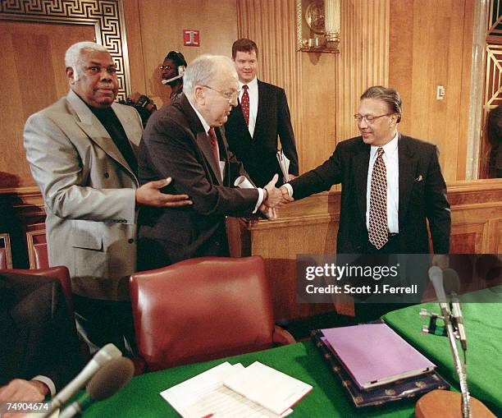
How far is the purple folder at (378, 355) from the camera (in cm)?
102.9
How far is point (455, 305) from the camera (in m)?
0.857
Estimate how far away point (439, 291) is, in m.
0.835
